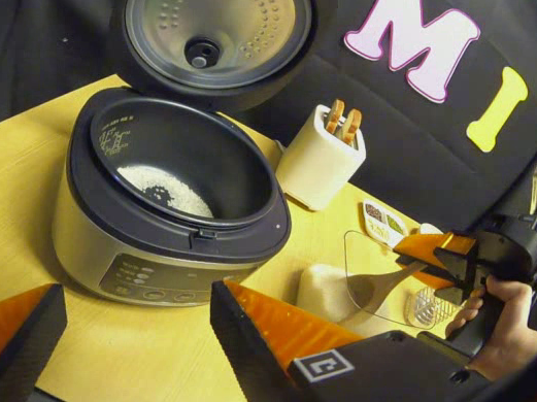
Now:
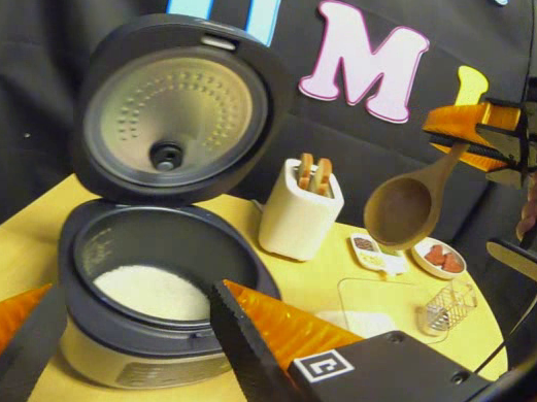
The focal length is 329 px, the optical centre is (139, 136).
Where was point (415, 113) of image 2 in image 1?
[453, 97]
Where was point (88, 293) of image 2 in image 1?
[95, 164]
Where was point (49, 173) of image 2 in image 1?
[79, 79]
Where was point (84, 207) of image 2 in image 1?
[108, 92]
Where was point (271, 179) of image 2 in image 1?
[298, 122]
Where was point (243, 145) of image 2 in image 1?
[281, 58]
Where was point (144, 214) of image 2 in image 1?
[169, 110]
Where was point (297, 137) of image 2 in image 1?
[331, 89]
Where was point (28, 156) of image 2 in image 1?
[61, 60]
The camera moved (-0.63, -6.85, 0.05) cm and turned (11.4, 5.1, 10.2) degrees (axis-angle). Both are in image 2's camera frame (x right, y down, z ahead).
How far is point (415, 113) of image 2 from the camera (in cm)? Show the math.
Same point in image 1: (453, 97)
Lens distortion: too large to triangulate
Depth by eye ~ 68.7 cm
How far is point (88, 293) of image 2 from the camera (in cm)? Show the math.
Same point in image 1: (95, 164)
Lens distortion: too large to triangulate
Depth by eye ~ 25.9 cm
